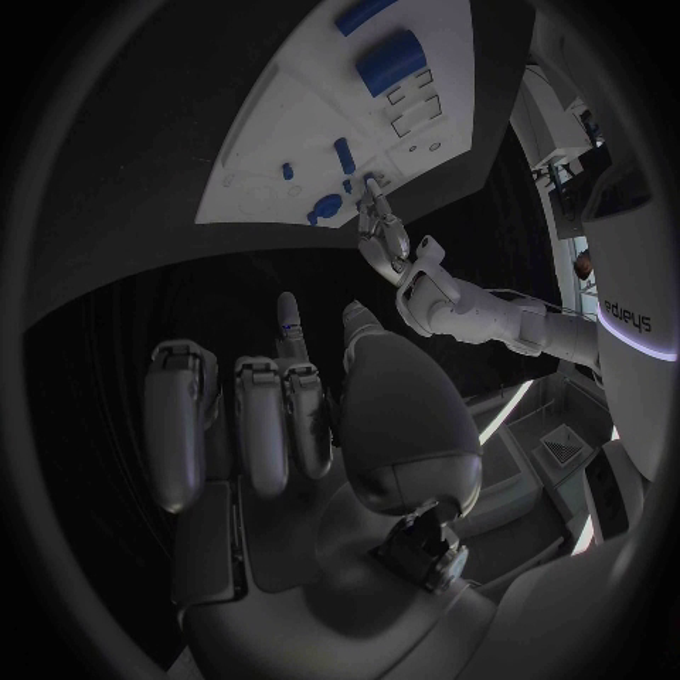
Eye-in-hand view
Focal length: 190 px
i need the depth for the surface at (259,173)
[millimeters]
The camera is 192 mm from the surface at (259,173).
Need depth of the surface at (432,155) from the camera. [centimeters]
Somewhere near 27.5 cm.
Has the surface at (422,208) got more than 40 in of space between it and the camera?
No.
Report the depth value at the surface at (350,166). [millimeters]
Around 195 mm.
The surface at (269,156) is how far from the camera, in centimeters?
That's 17.4 cm.
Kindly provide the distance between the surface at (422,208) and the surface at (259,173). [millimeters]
Best guess: 608 mm.
